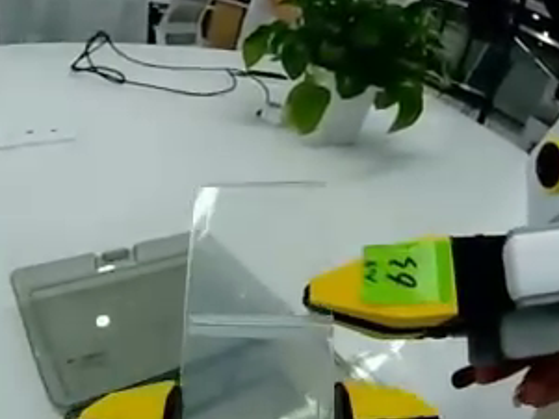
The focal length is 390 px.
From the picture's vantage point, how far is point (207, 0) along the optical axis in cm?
266.3

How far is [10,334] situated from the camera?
0.206 metres

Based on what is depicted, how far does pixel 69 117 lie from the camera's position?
1.624ft

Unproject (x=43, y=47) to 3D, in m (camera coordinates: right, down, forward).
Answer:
(-0.580, -0.410, 0.788)

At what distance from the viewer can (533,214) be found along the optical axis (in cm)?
17.2

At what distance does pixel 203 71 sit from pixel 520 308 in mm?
897

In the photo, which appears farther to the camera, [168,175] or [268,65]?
[268,65]

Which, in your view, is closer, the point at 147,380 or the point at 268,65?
the point at 147,380

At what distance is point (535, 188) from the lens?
0.171 m

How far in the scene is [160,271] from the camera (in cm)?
27.3

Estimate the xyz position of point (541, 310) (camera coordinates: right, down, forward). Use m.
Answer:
(0.089, 0.033, 0.107)

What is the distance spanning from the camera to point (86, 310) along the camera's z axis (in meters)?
0.220

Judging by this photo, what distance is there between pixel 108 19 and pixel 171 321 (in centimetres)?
106.6

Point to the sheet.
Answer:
(246, 329)

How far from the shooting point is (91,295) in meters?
0.231

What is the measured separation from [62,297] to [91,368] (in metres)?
0.058

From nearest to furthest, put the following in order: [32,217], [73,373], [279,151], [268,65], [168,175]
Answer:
[73,373]
[32,217]
[168,175]
[279,151]
[268,65]

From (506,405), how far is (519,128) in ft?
18.726
